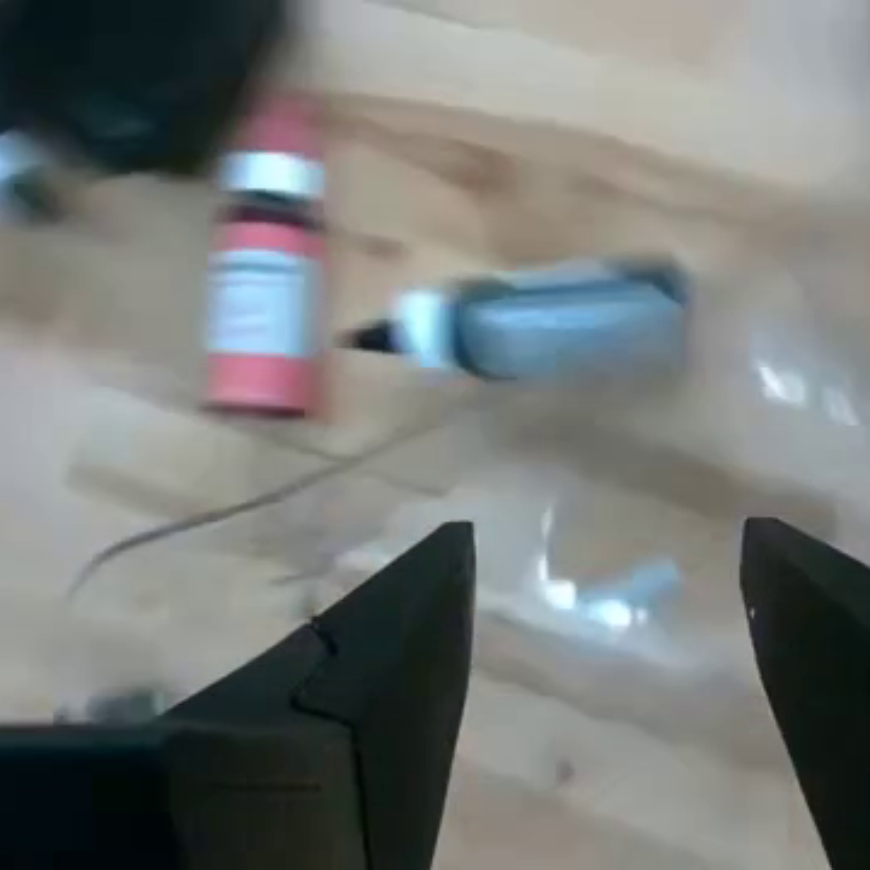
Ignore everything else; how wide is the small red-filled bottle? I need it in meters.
0.037
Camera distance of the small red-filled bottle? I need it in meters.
0.280
